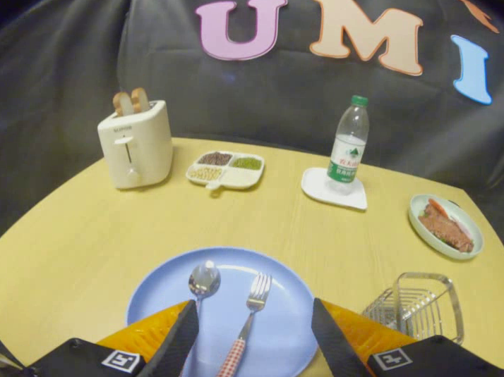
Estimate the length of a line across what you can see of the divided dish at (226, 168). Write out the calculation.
Physical size ≈ 16.6 cm
Edge pixels: (187, 169), (263, 170)
Apparent size = √((263 - 187)² + (170 - 169)²) = 76 px
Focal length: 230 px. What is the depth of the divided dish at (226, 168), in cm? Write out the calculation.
Depth = focal length · physical size / apparent size = 230 · 16.6 / 76 = 50.2 cm
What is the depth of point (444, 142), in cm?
50.9
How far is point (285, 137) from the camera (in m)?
0.66
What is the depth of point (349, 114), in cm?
36.7
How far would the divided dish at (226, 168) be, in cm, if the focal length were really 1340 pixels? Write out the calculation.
Depth = focal length · physical size / apparent size = 1340 · 16.6 / 76 = 292.7 cm
